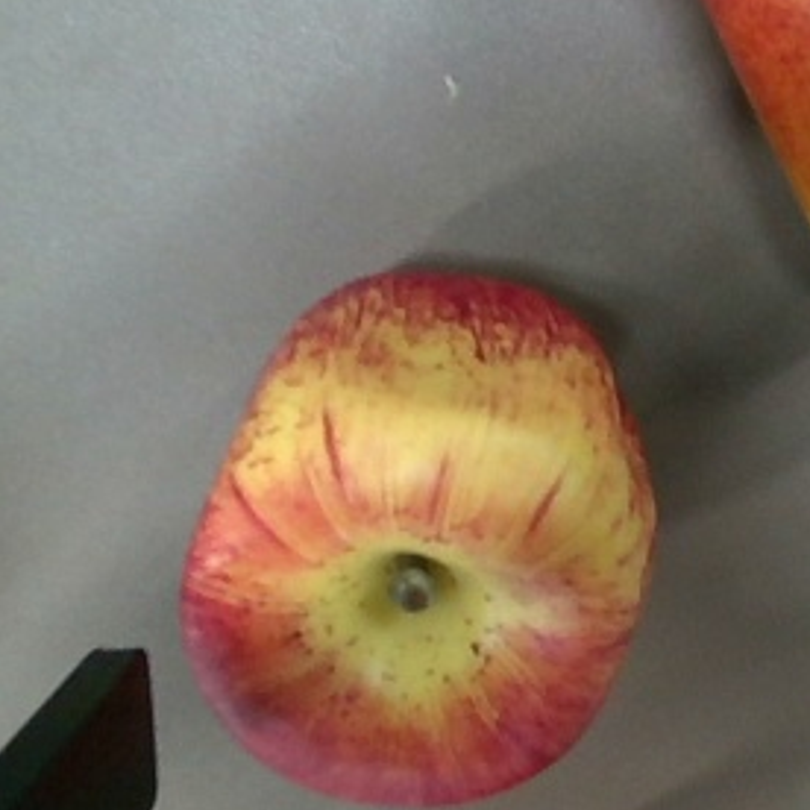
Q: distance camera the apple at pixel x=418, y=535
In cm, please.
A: Roughly 14.5 centimetres
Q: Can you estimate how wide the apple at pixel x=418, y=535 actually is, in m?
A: Roughly 0.058 metres
